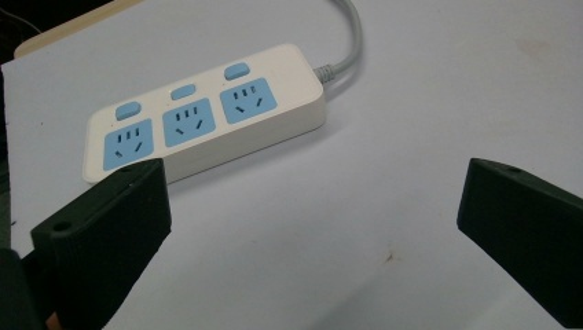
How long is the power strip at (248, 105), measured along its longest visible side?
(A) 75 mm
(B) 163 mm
B
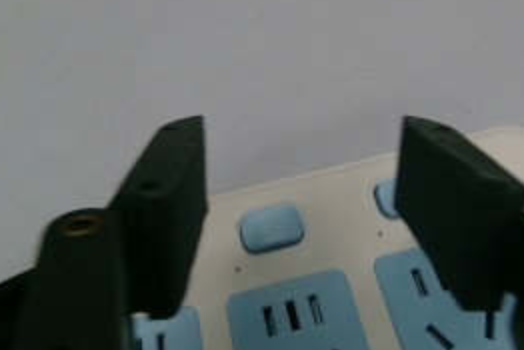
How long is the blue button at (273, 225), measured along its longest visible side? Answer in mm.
18 mm.
